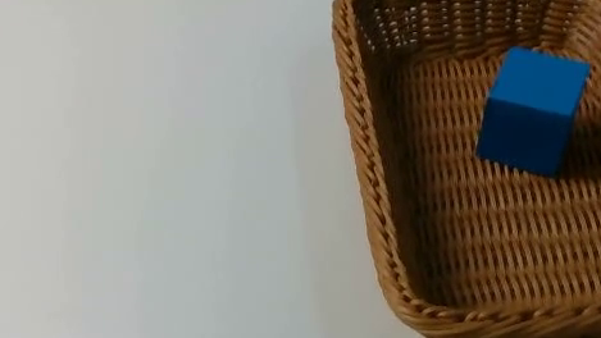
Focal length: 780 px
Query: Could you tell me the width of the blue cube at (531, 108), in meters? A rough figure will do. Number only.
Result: 0.05
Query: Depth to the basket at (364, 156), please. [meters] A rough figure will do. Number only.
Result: 0.44
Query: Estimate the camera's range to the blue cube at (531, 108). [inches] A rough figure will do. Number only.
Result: 18
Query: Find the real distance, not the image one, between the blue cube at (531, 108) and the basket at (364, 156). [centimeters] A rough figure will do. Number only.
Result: 10
